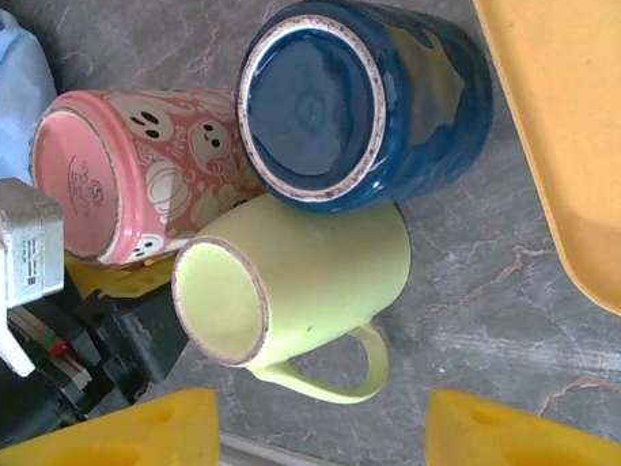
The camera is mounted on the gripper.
Prompt: If you sort the blue mug seen at column 358, row 112 and the pink mug seen at column 135, row 177 by x ascending, which is at index 0, the blue mug seen at column 358, row 112 or the pink mug seen at column 135, row 177?
Response: The pink mug

Prompt: In the camera image, which way should you move to go from the pink mug seen at column 135, row 177 toward the green mug seen at column 290, row 285, left or right?
Response: Right

Prompt: Suppose you trimmed away the left half of the picture. Would most of the yellow tray seen at column 616, row 97 remain?
Response: Yes

